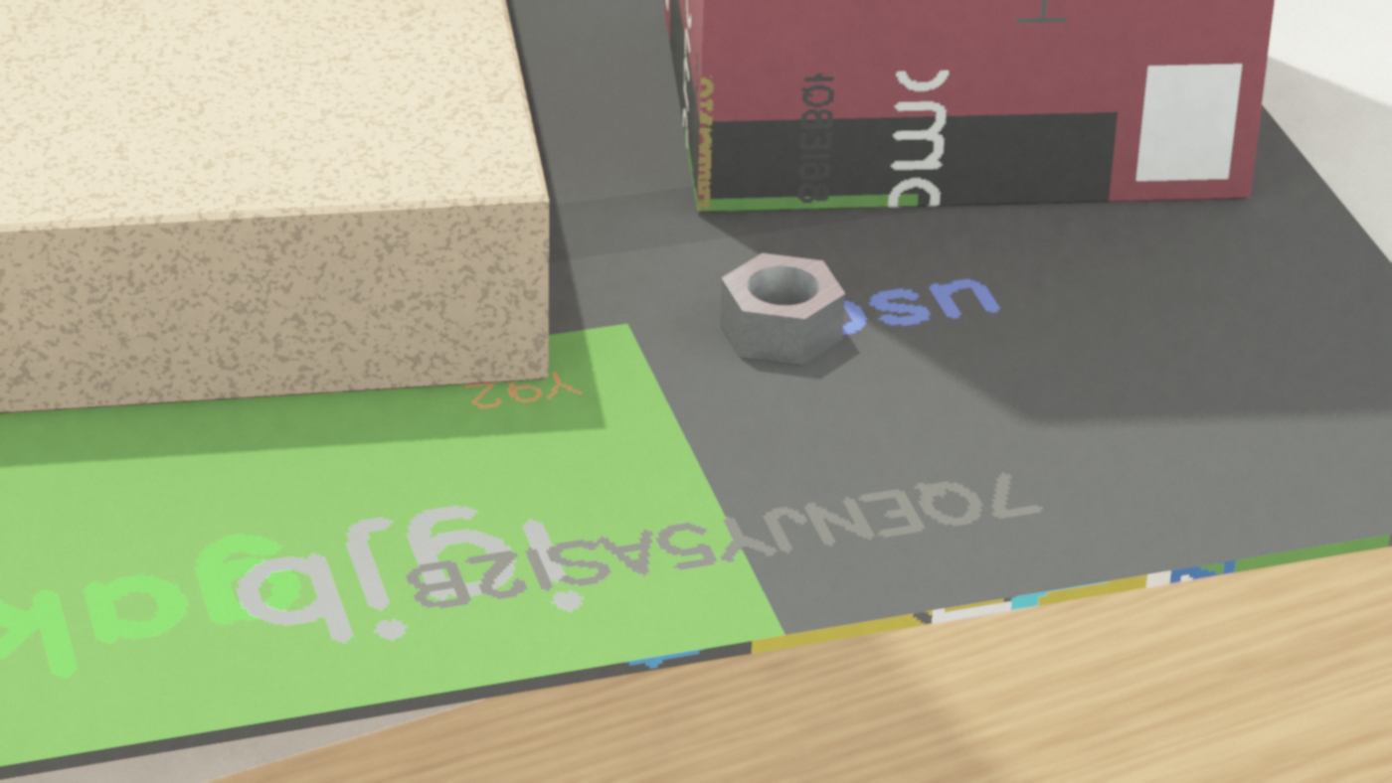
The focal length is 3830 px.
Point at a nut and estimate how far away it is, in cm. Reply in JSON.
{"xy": [782, 309], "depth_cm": 56.0}
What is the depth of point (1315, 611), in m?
2.069
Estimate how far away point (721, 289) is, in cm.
56.7
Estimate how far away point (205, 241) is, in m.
0.536
